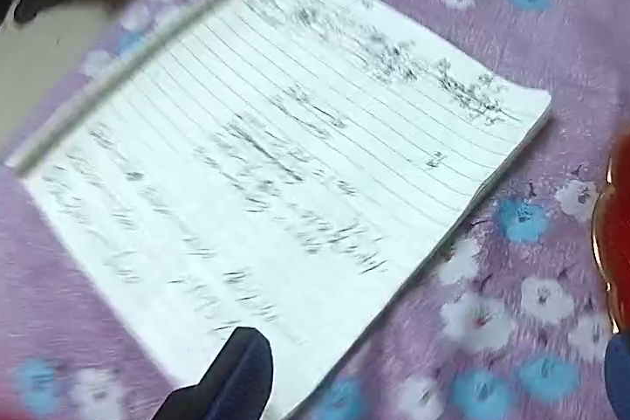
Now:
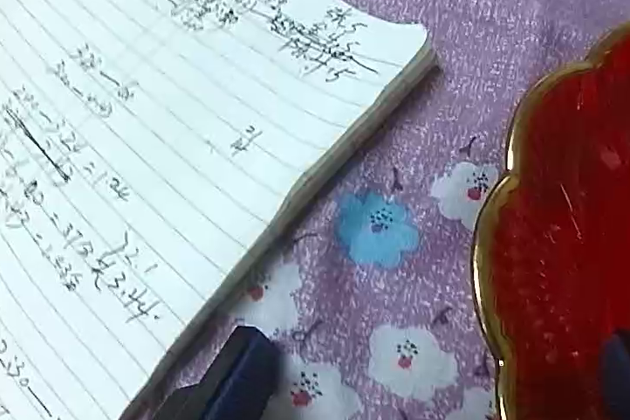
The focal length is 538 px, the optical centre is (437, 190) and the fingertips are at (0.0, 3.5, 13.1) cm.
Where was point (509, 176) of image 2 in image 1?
[610, 188]
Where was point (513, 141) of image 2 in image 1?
[612, 168]
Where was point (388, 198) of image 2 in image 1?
[528, 201]
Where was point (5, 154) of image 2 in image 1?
[238, 160]
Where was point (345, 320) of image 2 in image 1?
[506, 274]
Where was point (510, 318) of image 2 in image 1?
[612, 275]
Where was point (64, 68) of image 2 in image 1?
[281, 101]
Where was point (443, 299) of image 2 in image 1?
[564, 263]
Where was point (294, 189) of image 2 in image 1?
[476, 193]
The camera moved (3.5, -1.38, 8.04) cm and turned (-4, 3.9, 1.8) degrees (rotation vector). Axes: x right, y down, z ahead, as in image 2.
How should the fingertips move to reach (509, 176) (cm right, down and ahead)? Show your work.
Same point in image 1: (610, 188)
Lens distortion: too large to triangulate
Depth ~ 11.7 cm
Right of the camera = (x - centre x) * depth / focal length = (509 - 437) * 11.7 / 538 = 1.6 cm
Down from the camera = (y - centre y) * depth / focal length = (176 - 190) * 11.7 / 538 = -0.3 cm
From the fingertips = (right, down, depth) - fingertips = (1.6, -0.3, 11.7) - (0.0, 3.5, 13.1) = (1.6, -3.8, -1.4) cm
Is that point where the fingertips would close? no
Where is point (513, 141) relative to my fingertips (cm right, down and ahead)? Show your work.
Same point in image 1: (612, 168)
Lens distortion: too large to triangulate
Depth ~ 12.0 cm
Right of the camera = (x - centre x) * depth / focal length = (513 - 437) * 12.0 / 538 = 1.7 cm
Down from the camera = (y - centre y) * depth / focal length = (141 - 190) * 12.0 / 538 = -1.1 cm
From the fingertips = (right, down, depth) - fingertips = (1.7, -1.1, 12.0) - (0.0, 3.5, 13.1) = (1.7, -4.6, -1.1) cm
Is that point where the fingertips would close? no
